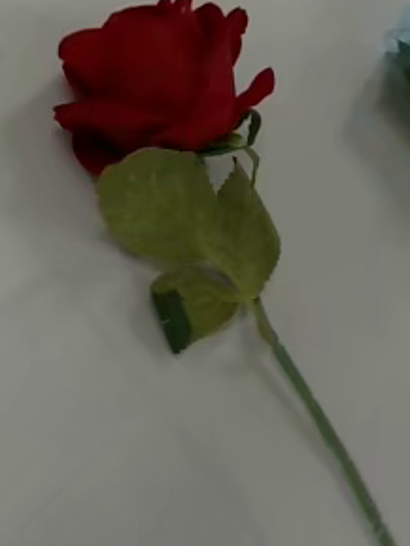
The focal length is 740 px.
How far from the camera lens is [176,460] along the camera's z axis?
0.29 meters

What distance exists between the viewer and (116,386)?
28.3 cm

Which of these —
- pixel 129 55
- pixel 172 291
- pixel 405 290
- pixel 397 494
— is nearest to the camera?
pixel 129 55

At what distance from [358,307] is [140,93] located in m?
0.17

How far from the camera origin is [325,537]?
1.085 feet

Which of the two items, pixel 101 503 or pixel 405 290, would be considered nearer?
pixel 101 503

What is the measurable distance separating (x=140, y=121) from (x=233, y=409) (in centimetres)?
12.7

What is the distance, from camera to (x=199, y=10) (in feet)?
0.94

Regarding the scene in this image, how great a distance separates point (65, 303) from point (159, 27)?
0.11 metres

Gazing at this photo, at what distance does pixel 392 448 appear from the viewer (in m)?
0.37

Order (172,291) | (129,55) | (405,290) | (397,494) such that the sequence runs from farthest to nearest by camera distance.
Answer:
1. (405,290)
2. (397,494)
3. (172,291)
4. (129,55)

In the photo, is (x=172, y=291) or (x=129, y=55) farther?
(x=172, y=291)

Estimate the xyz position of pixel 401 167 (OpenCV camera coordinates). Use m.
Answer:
(0.117, -0.063, 0.436)

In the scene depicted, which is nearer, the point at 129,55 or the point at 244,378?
the point at 129,55

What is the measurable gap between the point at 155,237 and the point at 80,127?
0.169 feet

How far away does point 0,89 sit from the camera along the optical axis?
0.28 m

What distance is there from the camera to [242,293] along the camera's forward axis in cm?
30.4

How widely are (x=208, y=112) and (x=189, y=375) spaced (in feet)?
0.35

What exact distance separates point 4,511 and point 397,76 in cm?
34.6

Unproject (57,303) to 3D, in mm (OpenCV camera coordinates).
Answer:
(-54, 10, 276)

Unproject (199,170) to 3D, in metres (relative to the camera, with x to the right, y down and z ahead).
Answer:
(-0.002, -0.039, 0.281)

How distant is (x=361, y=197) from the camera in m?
0.41

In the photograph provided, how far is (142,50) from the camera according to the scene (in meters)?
0.26
